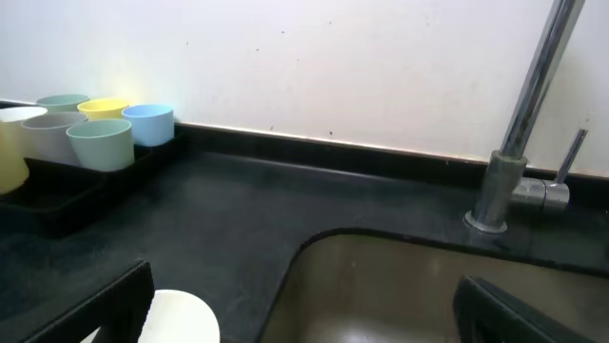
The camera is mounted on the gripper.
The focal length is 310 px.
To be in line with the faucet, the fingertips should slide 22.8 centimeters right.
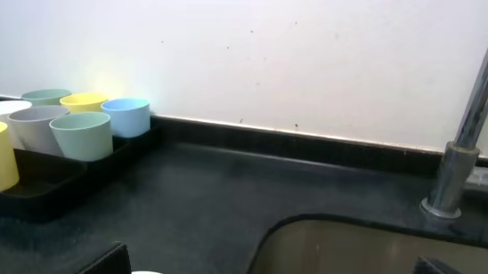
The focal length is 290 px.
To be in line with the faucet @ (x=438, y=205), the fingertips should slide 21.7 centimeters right.
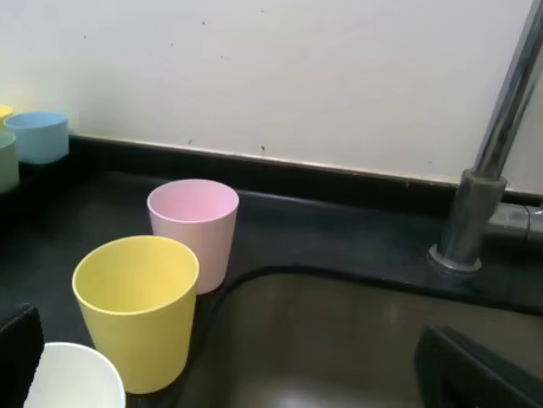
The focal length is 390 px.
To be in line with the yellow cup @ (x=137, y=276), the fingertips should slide 7.0 centimeters left.
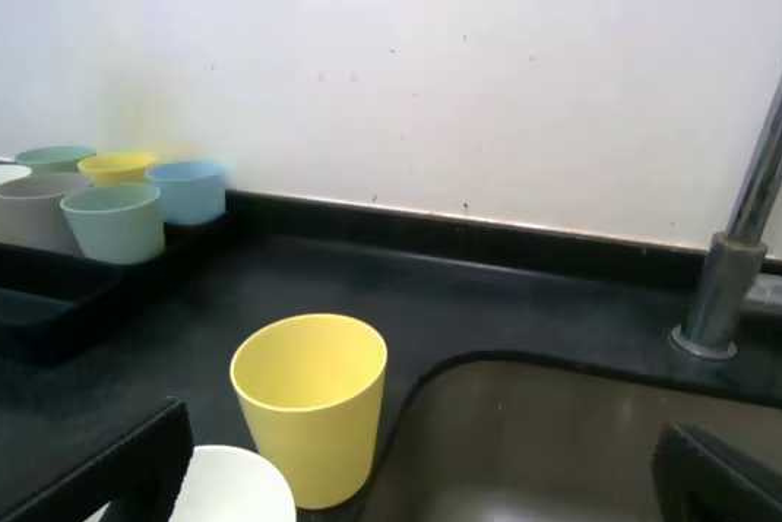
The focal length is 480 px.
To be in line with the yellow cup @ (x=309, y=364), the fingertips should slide 7.0 centimeters left.
